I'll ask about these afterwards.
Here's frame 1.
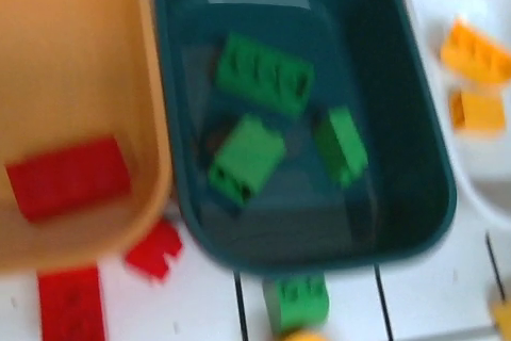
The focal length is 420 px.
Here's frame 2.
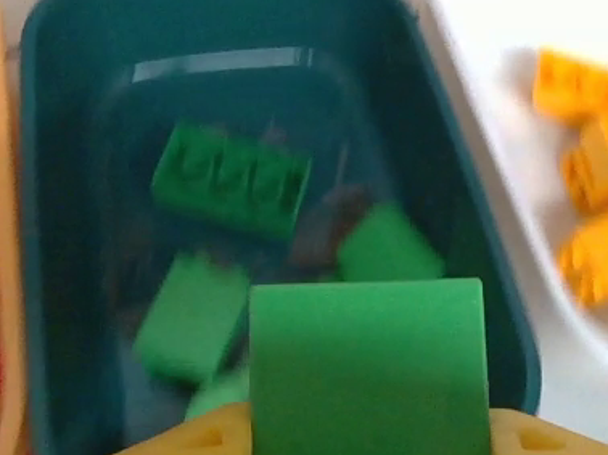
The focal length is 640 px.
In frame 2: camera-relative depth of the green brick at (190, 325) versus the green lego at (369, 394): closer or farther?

Farther.

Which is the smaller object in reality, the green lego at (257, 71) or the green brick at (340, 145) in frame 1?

The green brick.

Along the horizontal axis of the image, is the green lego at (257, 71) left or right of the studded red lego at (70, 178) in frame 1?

Right.

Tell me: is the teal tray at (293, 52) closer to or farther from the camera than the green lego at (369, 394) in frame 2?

Farther.

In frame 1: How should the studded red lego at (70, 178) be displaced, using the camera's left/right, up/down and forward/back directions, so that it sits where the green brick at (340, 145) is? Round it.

16cm right, 3cm up, 4cm forward.

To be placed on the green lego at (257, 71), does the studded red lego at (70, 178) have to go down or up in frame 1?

Up.

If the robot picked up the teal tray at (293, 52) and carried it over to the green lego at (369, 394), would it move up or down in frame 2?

Down.

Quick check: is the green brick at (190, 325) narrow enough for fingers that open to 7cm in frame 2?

Yes.

